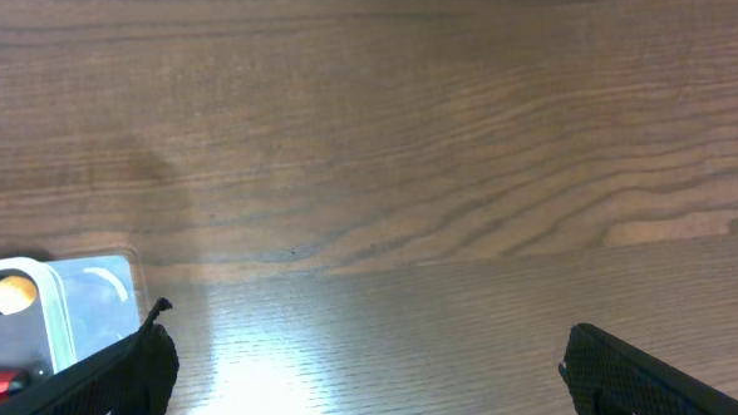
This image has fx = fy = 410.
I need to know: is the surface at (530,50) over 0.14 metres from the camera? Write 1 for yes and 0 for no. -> 1
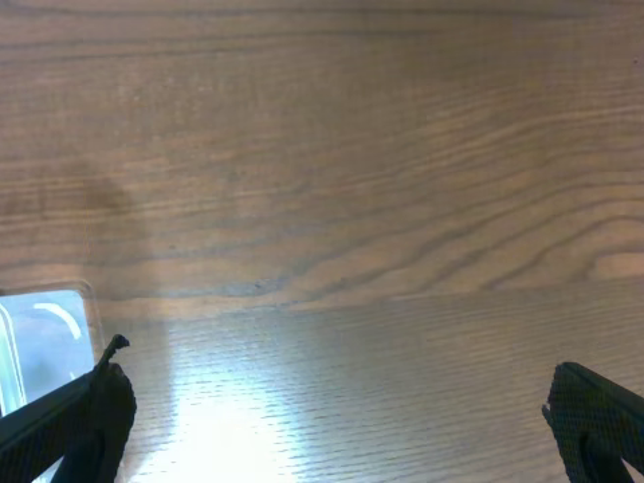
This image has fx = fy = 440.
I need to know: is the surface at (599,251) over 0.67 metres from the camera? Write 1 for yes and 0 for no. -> 0
